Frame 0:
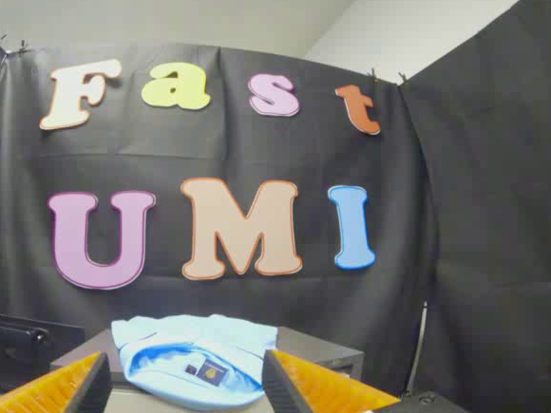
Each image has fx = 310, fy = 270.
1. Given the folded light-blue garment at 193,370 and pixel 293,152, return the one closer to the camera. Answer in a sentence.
In this photo, of the folded light-blue garment at 193,370 and pixel 293,152, the one closer to the camera is the folded light-blue garment at 193,370.
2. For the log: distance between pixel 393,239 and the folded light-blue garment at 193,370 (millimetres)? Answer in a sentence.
Pixel 393,239 and the folded light-blue garment at 193,370 are 828 millimeters apart.
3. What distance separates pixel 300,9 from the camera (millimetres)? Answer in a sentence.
The camera is separated from pixel 300,9 by 1590 millimeters.
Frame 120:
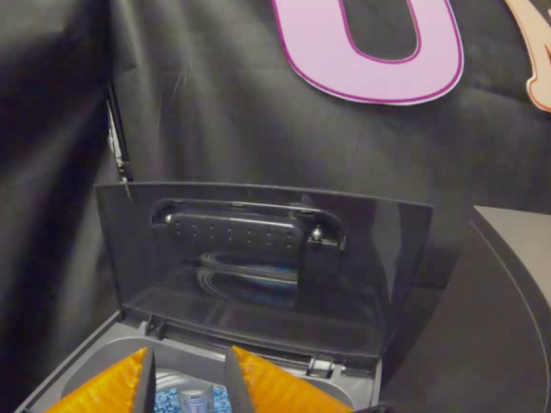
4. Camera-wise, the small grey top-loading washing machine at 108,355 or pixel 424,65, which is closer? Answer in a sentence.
Of the small grey top-loading washing machine at 108,355 and pixel 424,65, nearest the camera position is the small grey top-loading washing machine at 108,355.
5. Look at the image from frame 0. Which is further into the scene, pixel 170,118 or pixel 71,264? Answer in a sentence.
Of pixel 170,118 and pixel 71,264, the one with the larger depth is pixel 170,118.
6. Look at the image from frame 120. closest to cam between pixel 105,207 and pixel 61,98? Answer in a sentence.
In the depth comparison of pixel 105,207 and pixel 61,98, the closer one is pixel 105,207.
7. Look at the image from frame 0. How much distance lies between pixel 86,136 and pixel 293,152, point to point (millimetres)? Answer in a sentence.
distance from pixel 86,136 to pixel 293,152 is roughly 614 millimeters
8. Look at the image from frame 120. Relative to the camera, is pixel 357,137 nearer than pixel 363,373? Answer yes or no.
no
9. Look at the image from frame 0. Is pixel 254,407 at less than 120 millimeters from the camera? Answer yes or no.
no
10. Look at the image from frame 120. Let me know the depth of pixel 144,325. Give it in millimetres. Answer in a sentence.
The distance from the camera to pixel 144,325 is 311 millimeters.
